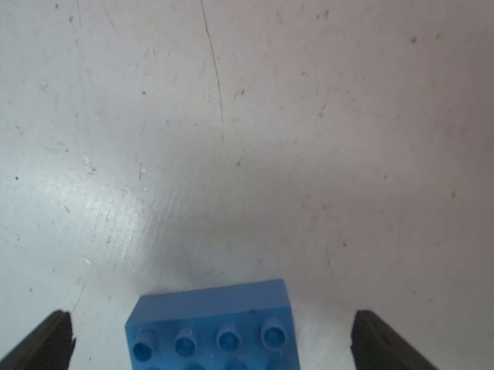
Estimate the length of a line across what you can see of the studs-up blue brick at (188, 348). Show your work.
Real span ≈ 6.0 cm
Endpoints: (130, 355), (294, 336)
Span in pixels = sqrt((294 - 130)^2 + (355 - 336)^2) = 165 px
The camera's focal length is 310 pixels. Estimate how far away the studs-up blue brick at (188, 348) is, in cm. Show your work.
Distance = focal length * real span / span in pixels = 310 * 6.0 / 165 = 11.3 cm
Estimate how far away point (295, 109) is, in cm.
12.9
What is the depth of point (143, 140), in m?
0.13
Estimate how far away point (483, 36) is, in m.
0.12
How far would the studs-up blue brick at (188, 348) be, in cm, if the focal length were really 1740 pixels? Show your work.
Distance = focal length * real span / span in pixels = 1740 * 6.0 / 165 = 63.3 cm
